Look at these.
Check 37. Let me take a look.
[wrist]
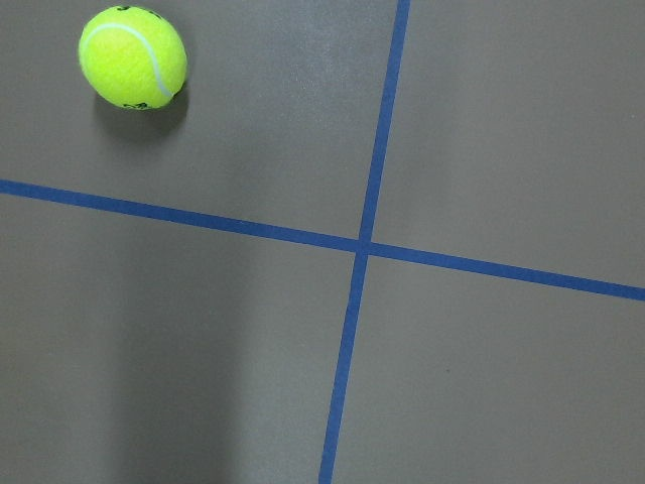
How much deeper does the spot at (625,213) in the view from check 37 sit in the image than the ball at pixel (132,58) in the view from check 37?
8.3 centimetres.
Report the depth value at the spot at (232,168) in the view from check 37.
35.9 centimetres.
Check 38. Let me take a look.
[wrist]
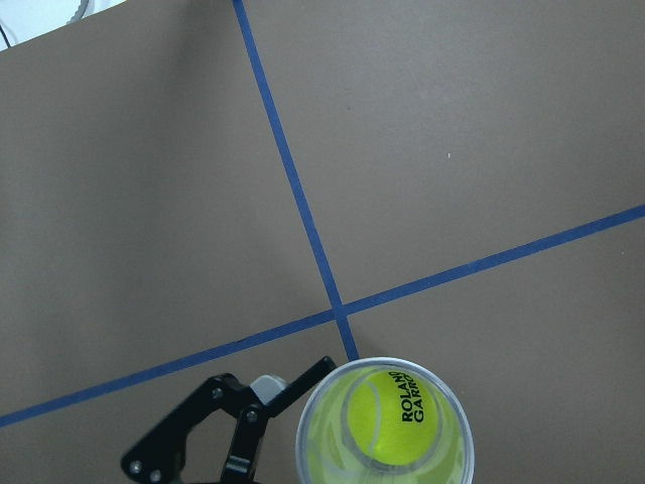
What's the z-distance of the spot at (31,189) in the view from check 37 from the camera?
34.8 centimetres.
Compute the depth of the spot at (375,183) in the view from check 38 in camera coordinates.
44.5 centimetres.
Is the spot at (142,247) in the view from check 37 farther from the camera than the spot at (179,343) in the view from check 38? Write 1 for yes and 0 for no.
0
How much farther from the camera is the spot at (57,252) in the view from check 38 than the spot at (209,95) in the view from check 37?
11.8 centimetres.
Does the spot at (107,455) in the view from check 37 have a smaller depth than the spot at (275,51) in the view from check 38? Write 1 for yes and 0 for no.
1
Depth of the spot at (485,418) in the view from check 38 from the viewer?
39.3 centimetres.
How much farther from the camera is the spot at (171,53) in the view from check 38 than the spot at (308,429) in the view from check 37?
14.3 centimetres.
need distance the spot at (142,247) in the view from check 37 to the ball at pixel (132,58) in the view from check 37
13.5 centimetres.
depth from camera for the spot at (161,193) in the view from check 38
47.2 centimetres.
